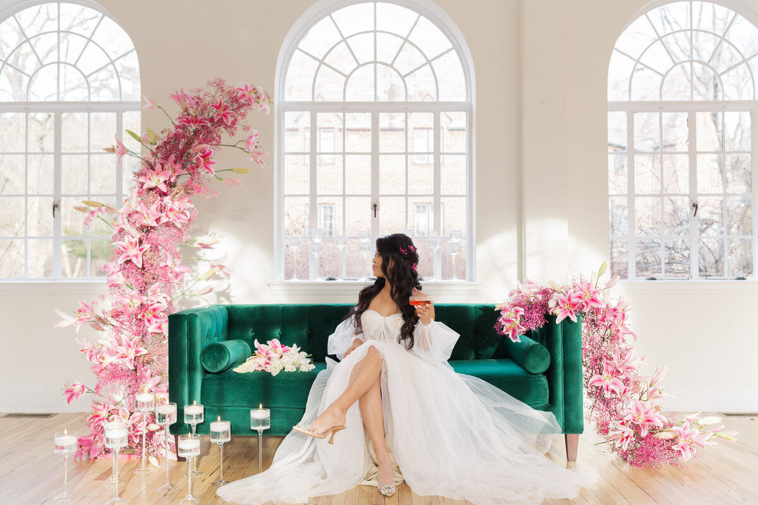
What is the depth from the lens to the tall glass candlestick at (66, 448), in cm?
239.6
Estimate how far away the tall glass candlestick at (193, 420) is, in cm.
270.9
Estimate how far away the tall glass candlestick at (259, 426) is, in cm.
271.3
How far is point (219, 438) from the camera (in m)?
2.58
